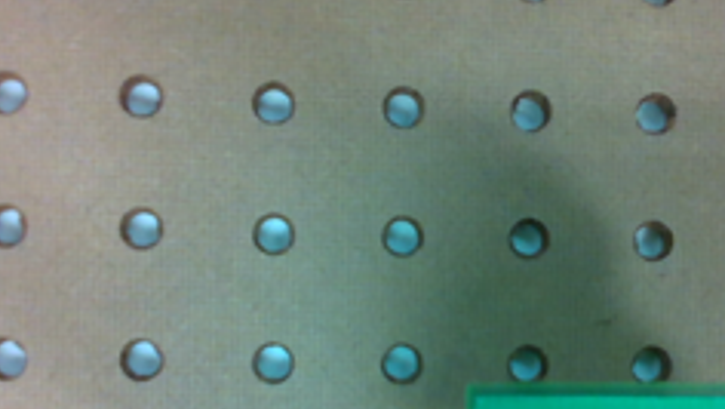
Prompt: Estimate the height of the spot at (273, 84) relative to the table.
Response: 0 mm

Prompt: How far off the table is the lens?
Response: 188 mm

